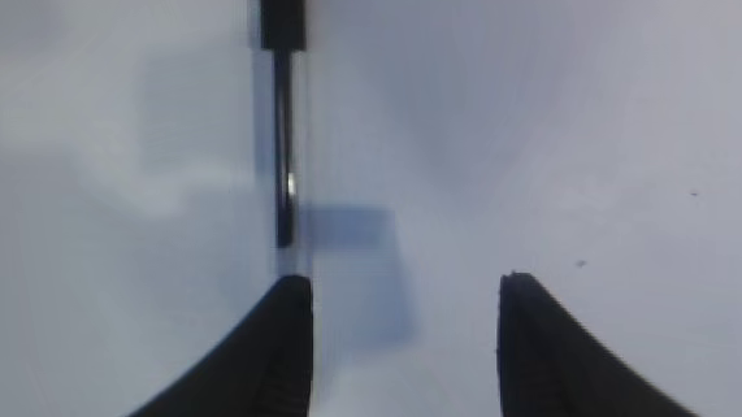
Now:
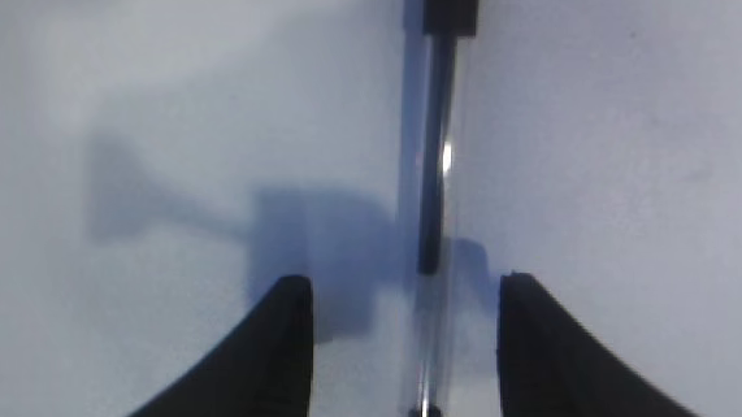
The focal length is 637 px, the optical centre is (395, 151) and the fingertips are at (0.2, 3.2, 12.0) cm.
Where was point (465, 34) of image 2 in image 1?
[298, 49]
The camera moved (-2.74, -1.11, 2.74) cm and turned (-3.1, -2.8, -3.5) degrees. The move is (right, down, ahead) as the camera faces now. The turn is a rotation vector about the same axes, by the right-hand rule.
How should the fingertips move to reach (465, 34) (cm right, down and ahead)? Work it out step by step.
Same point in image 1: (298, 49)
Lens distortion: small
Without the rotation = (298, 49) rotated by (3.1, 2.8, 3.5) degrees = (336, 9)
Disparity in x = 336 − 465 = -129 px
Pixels from centre = 336 − 395 = -59 px
Depth = (focal length × move right − pixels from centre × move ahead) / disparity = (637 × (-2.74) − (-59) × 2.74) / (-129) = (-1745.38 − (-161.66)) / (-129) = -1583.72 / (-129) = 12.3 cm
Right of the camera = (x − centre x) × depth / focal length = (465 − 395) × 12.3 / 637 = 1.4 cm
Down from the camera = (y − centre y) × depth / focal length = (34 − 151) × 12.3 / 637 = -2.3 cm
Offset = (right, down, depth) − fingertips = (1.4, -2.3, 12.3) − (0.2, 3.2, 12.0) = (1.2, -5.5, 0.3) cm
Between the fingers? no
